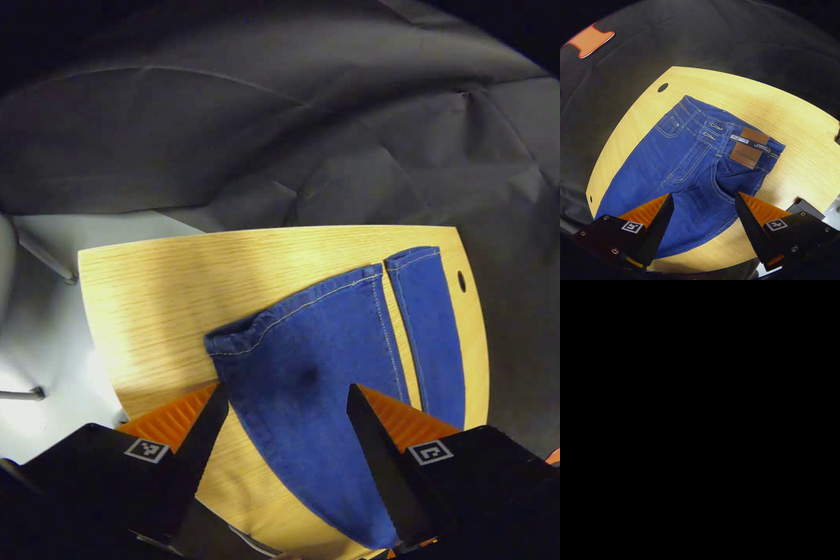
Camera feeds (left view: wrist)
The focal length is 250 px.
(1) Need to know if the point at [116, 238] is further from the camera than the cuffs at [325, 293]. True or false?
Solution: True
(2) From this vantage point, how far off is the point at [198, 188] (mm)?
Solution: 747 millimetres, roughly.
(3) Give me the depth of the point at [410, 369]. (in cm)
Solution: Around 27.1 centimetres.
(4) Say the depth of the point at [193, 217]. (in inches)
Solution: 37.1 inches or so.
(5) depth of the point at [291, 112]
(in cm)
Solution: That's 46.3 centimetres.
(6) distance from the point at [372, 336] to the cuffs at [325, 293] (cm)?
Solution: Looks like 7.7 centimetres.
